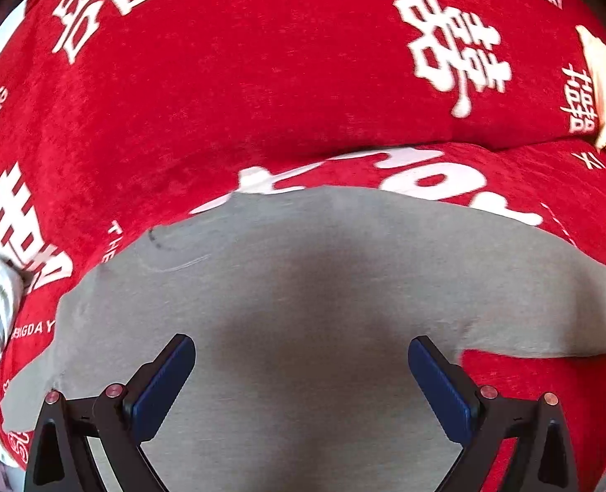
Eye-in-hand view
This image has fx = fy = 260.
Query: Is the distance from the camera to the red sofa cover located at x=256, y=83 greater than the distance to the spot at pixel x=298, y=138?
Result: No.
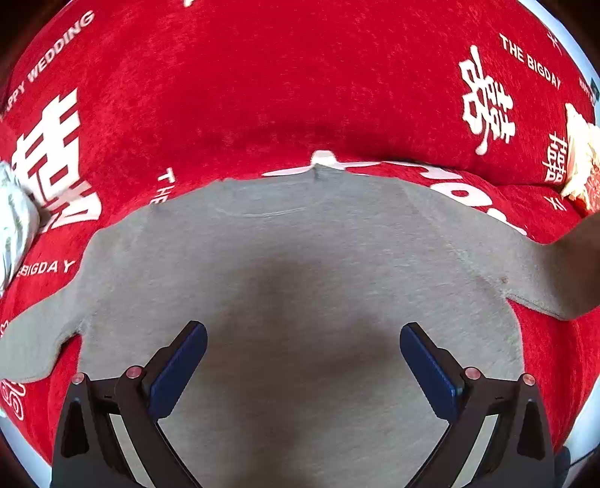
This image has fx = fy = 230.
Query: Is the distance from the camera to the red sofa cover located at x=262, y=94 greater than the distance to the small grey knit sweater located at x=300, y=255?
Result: Yes.
